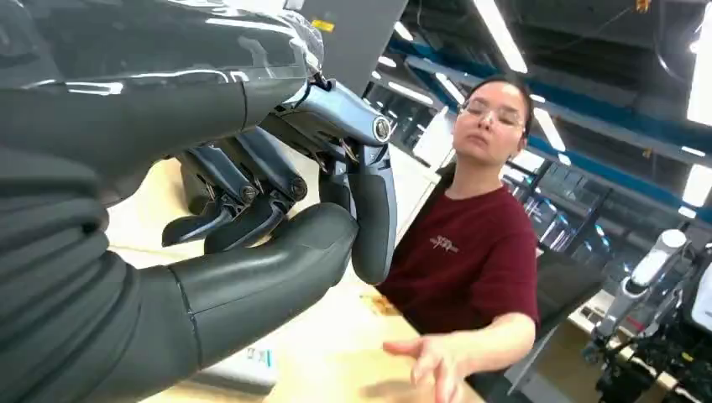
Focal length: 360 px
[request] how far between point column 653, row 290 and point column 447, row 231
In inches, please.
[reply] 49.0 inches
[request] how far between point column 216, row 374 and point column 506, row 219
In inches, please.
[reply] 23.5 inches
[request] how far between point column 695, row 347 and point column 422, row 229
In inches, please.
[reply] 49.4 inches
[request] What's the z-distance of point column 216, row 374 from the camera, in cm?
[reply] 26.4 centimetres
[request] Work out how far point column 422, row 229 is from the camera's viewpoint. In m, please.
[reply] 0.800 metres
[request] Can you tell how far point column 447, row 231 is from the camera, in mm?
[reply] 755 millimetres
